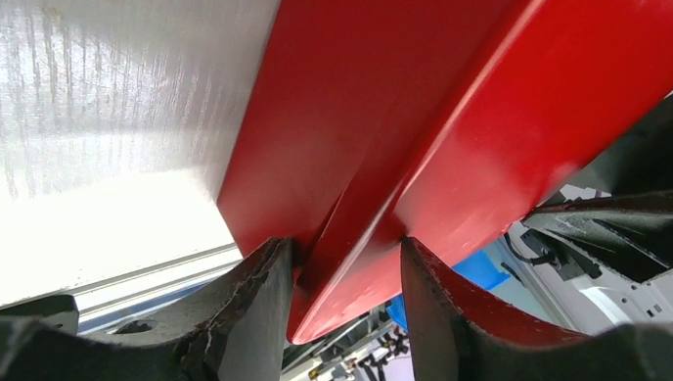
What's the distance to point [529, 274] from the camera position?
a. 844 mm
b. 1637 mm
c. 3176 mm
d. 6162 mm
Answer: a
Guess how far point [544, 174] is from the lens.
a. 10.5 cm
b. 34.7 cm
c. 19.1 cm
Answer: c
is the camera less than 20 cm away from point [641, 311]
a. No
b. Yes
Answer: a
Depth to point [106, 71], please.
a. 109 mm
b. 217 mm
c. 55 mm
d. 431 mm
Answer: a
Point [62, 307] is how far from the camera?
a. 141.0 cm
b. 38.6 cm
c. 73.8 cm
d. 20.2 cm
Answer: d
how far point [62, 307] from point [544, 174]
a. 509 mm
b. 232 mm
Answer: b
